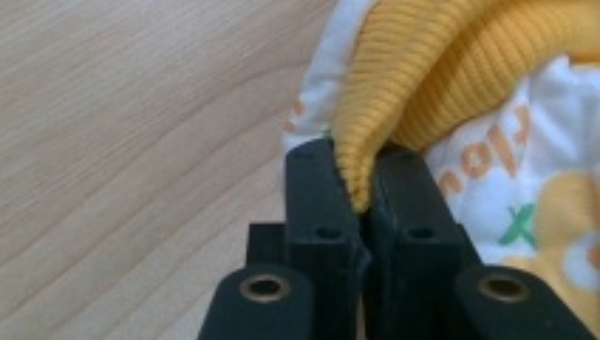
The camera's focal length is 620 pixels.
I need the actual distance from the surface at (307, 194) to the surface at (58, 222), not the on-screen one. (Unit: centimetres) No need to be exact.

About 8 centimeters.

Depth of the surface at (58, 222) from the viewer in centimetres? No need to be exact.

About 14 centimeters.

Which lies at a shorter distance from the camera: the surface at (103, 293) or the surface at (307, 194)?

The surface at (307, 194).

Which is farther from the spot the photo was taken from, the surface at (550, 298) or the surface at (208, 117)?

The surface at (208, 117).

Given the surface at (216, 55) and the surface at (273, 304), return the one closer to the camera.

The surface at (273, 304).

Find the real distance, not the image one, between the surface at (273, 304) and the surface at (208, 117). (Unit: centimetres) No need to be exact.

About 10 centimeters.

Estimate the distance that separates the surface at (103, 293) and the surface at (550, 298). (Unit: centimetres) No need to be exact.

About 10 centimeters.

